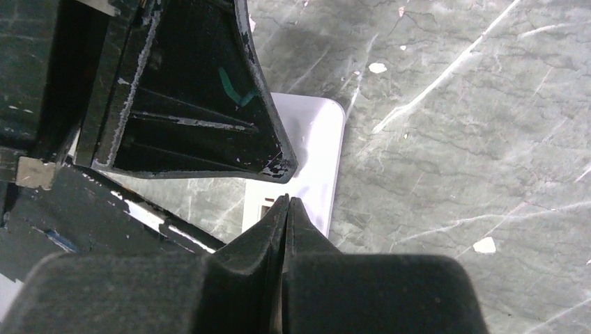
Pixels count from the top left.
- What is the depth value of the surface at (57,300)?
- The depth is 30 millimeters.
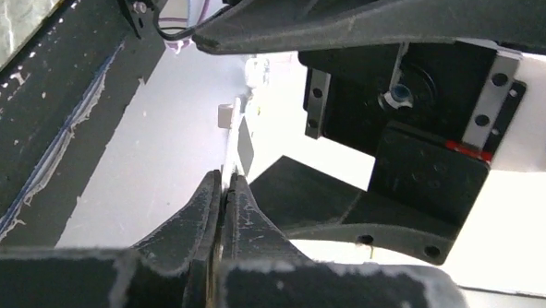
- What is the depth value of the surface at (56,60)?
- The depth is 285 millimeters.
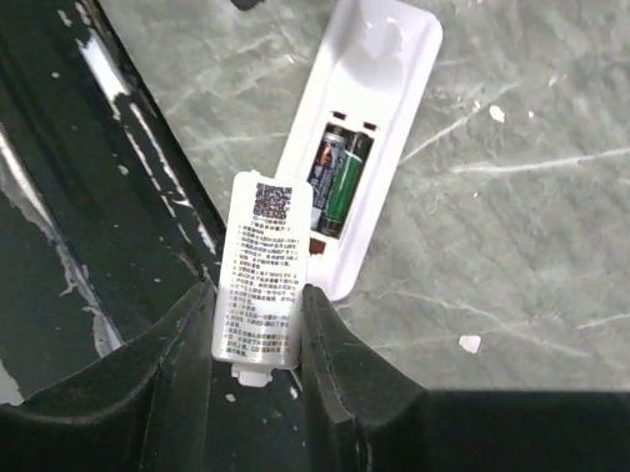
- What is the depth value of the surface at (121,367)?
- The depth is 85 millimeters.
